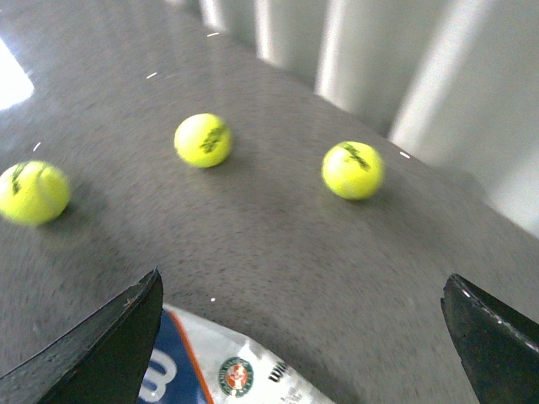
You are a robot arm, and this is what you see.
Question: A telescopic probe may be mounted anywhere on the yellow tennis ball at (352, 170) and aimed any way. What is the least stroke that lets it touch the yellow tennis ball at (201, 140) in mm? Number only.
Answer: 122

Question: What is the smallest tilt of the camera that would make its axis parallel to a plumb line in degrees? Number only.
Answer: 35

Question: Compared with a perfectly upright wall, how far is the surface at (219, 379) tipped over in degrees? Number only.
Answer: 82

